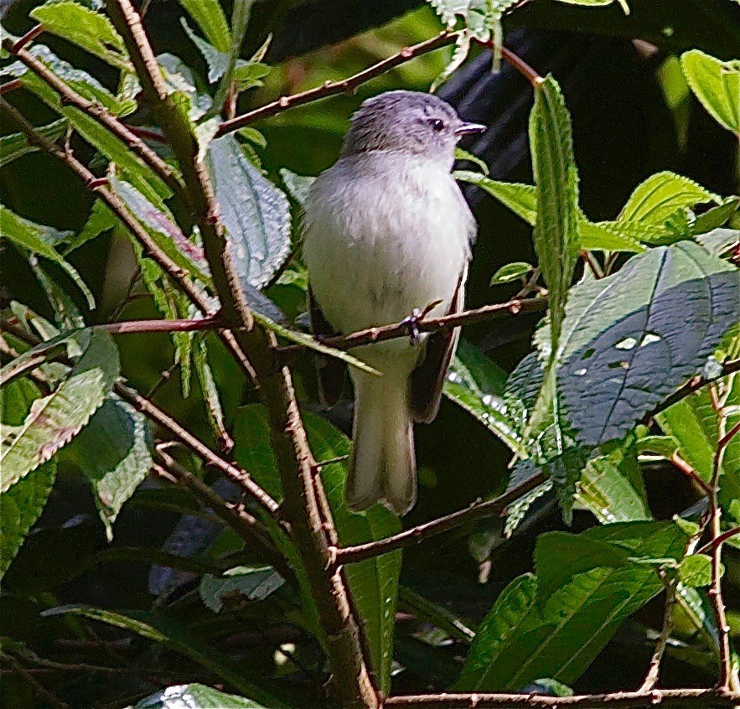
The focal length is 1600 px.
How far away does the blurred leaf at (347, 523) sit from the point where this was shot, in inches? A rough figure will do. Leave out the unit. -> 17
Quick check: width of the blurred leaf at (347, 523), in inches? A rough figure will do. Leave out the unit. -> 1
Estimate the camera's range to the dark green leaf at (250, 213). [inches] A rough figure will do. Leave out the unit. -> 15
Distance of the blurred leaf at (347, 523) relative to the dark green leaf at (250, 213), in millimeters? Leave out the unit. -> 93
